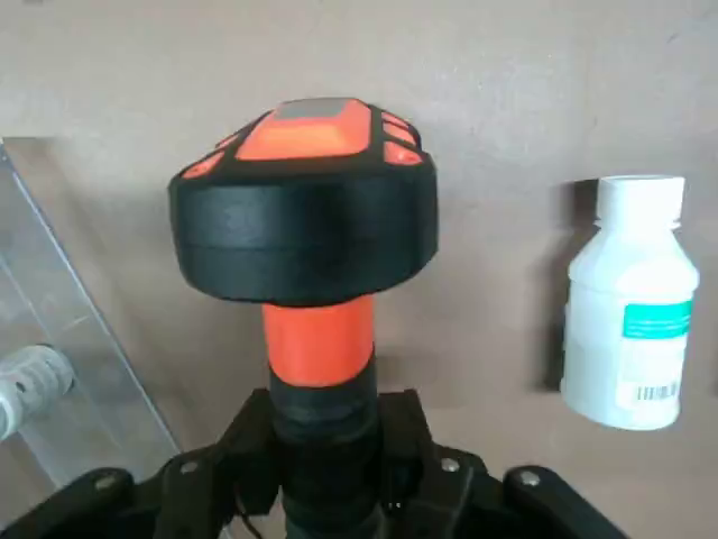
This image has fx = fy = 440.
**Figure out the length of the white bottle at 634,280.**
3.9 in

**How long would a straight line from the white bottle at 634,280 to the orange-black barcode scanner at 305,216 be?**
5.6 in

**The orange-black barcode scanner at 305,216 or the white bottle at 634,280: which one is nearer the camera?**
the orange-black barcode scanner

